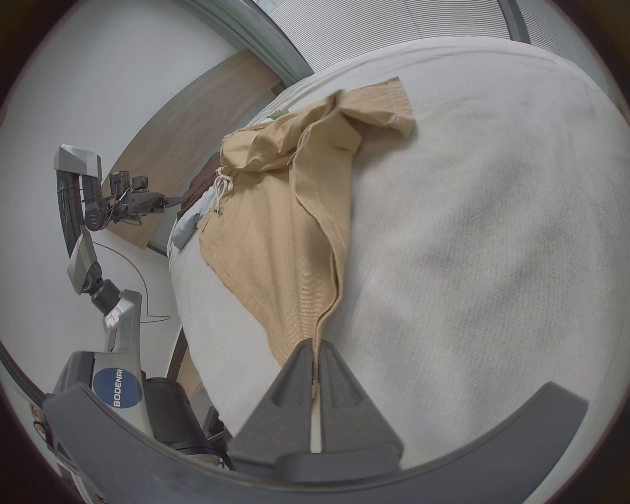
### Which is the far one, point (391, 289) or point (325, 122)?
Point (325, 122).

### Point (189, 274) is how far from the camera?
0.333 m.

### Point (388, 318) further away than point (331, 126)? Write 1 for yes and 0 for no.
0

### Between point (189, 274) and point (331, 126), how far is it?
0.396 m.

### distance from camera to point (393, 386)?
0.074 m.

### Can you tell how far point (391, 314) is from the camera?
0.093 m.

